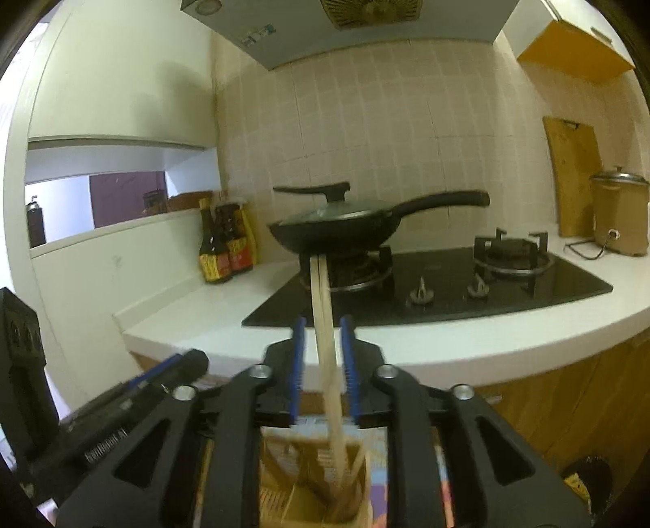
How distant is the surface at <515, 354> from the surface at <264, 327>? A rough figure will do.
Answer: 39 cm
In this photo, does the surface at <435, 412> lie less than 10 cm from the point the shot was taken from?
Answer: yes
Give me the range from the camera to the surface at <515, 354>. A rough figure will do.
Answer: 22 cm
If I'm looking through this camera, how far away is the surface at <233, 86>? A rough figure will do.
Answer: 80 cm
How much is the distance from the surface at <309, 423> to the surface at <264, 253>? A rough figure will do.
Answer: 73 cm
